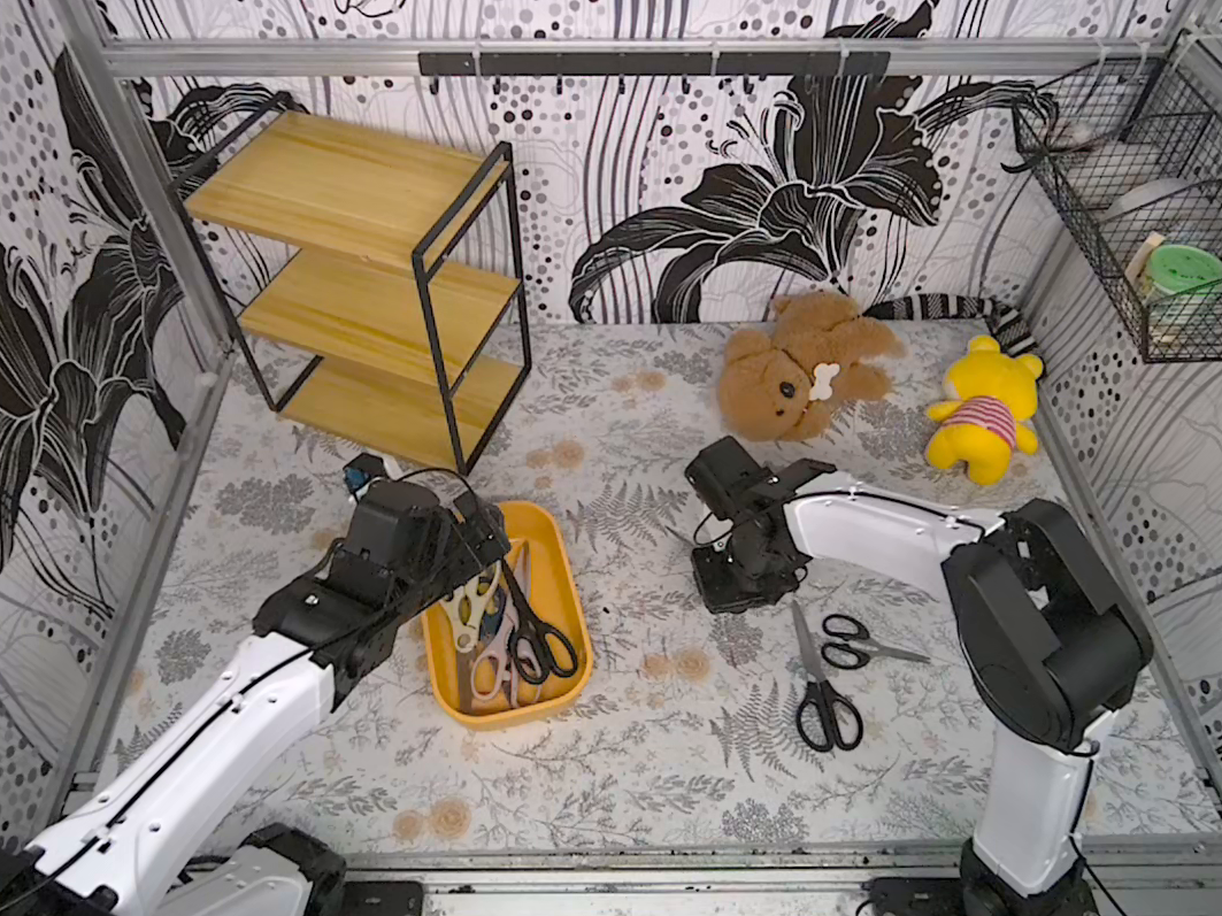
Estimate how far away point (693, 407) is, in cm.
115.0
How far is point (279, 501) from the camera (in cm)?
105.3
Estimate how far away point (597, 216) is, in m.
1.137
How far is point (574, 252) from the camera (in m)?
1.183
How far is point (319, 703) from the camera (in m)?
0.548
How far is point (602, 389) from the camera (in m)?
1.168
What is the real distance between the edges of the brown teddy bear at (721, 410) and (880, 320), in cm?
23.1
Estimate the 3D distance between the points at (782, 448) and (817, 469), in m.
0.378
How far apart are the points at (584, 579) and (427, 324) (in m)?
0.352
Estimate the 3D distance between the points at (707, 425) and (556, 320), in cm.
29.5
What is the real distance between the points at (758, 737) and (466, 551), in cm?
37.6
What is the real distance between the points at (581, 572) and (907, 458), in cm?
45.2
